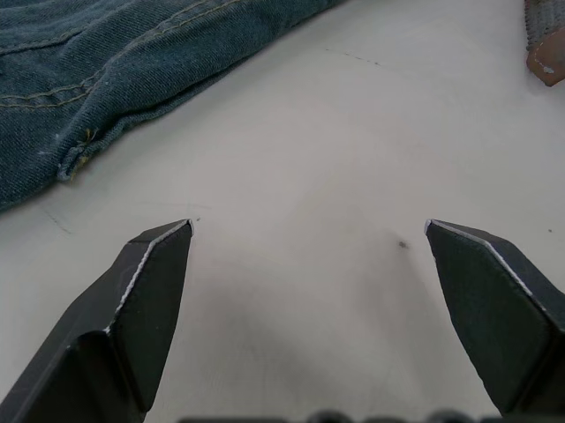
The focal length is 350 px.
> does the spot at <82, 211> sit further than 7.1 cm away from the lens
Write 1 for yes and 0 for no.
1
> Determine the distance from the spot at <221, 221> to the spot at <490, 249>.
That's roughly 7.9 cm.
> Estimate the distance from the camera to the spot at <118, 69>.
Somewhere near 14.5 cm.
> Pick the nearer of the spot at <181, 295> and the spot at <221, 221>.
The spot at <181, 295>, by the look of it.
